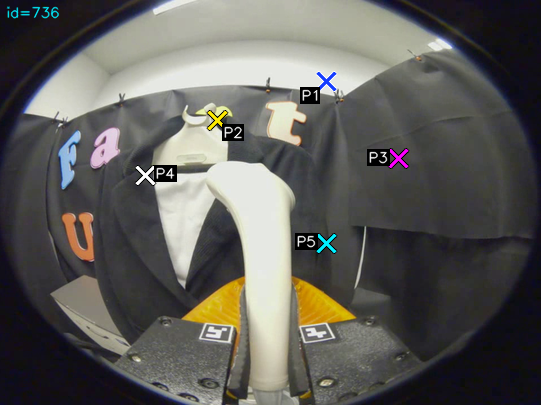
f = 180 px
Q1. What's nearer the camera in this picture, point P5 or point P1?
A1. point P5

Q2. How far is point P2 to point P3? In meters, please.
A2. 0.567m

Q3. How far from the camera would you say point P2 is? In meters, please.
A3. 0.278m

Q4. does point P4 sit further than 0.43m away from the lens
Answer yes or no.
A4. no

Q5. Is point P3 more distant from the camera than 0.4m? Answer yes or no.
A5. yes

